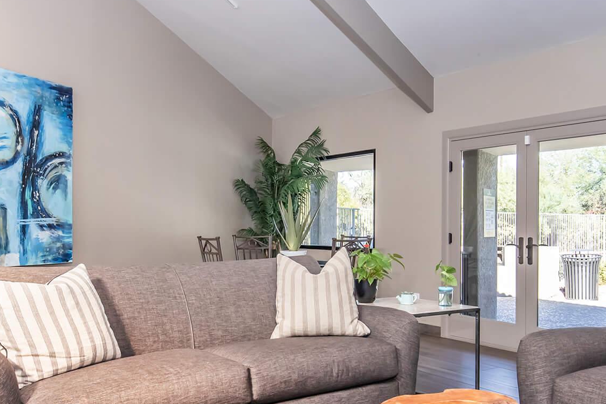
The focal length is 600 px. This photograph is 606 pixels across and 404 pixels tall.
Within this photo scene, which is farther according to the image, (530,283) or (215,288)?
(530,283)

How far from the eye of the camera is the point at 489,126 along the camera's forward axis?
5159mm

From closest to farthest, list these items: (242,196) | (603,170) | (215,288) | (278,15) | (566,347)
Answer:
(566,347) → (215,288) → (603,170) → (278,15) → (242,196)

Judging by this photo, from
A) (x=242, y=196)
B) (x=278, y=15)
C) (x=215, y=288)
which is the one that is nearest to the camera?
(x=215, y=288)

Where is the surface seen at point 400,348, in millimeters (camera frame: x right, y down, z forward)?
(482, 722, 2904)

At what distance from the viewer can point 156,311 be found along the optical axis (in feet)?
9.29

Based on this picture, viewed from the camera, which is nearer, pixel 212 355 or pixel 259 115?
pixel 212 355

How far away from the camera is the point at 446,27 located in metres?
4.88

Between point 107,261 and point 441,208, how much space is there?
10.1 feet

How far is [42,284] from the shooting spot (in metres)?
2.46

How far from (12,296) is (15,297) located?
0.01m

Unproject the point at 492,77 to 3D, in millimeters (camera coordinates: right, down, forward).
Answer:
(1642, -1061, 5172)

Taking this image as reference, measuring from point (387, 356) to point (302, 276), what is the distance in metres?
0.61

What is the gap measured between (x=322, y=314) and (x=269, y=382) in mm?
635

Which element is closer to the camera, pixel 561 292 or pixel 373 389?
pixel 373 389

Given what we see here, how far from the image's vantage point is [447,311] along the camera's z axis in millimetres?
3417

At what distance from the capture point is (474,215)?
17.5 ft

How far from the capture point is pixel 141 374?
2.25 m

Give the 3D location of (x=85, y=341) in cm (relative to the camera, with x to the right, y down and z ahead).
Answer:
(-85, 55, 239)

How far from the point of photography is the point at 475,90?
5299 mm

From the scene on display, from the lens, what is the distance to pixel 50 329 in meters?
2.32

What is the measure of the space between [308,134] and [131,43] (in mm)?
2162

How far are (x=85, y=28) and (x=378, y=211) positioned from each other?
320 cm
